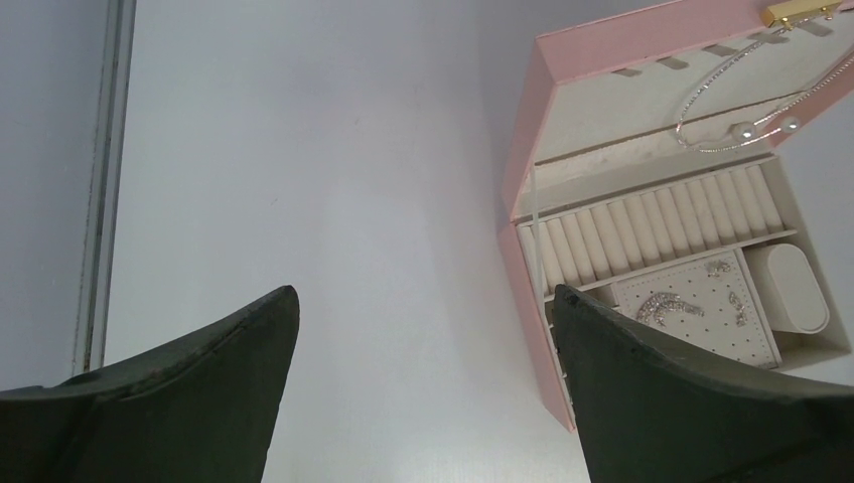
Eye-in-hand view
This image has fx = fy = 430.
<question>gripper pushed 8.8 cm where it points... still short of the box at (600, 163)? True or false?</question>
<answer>true</answer>
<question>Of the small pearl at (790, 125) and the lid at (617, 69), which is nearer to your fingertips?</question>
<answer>lid</answer>
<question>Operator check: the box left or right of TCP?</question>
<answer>right</answer>
